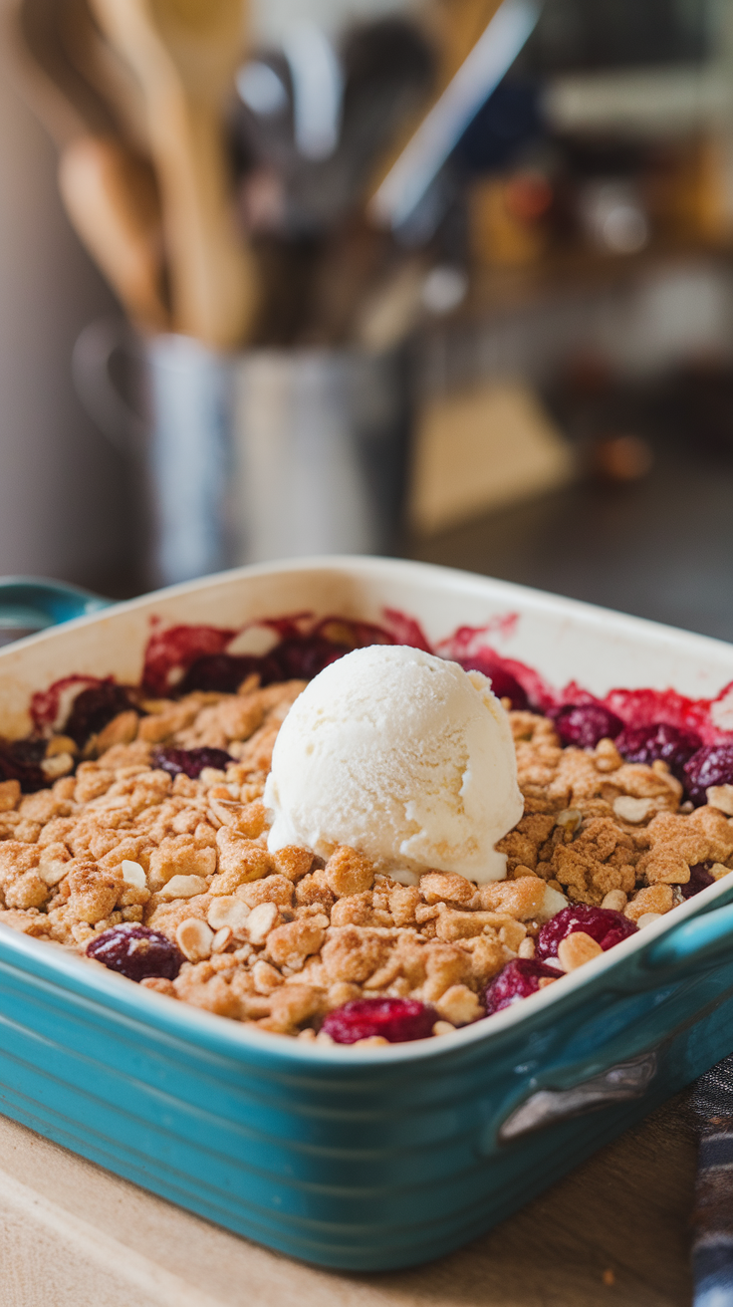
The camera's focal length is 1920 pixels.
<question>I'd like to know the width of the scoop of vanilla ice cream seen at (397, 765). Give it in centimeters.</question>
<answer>6.0 cm</answer>
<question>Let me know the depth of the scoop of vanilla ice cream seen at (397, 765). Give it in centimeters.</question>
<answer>45.4 cm</answer>
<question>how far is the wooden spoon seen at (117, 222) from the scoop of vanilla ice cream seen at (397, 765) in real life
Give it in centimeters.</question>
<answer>45.7 cm</answer>
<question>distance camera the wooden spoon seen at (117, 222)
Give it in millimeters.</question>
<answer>840 mm</answer>
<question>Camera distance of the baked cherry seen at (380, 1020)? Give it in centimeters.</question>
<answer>38.5 cm</answer>
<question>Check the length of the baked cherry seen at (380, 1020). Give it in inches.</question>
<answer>0.9 in</answer>
